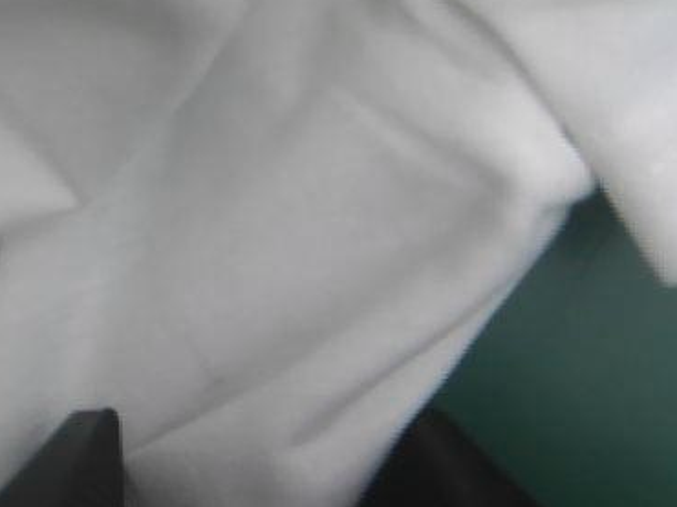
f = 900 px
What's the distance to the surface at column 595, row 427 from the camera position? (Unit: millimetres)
Its depth is about 130 millimetres.
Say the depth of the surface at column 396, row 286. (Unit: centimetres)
Its depth is about 11.7 centimetres.
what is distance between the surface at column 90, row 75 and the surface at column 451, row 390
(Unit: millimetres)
Around 66 millimetres.
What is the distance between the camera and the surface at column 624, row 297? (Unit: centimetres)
Close to 12.9 centimetres.
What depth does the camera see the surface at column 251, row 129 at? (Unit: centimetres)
12.7 centimetres, roughly.
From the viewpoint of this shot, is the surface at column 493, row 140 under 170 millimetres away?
Yes
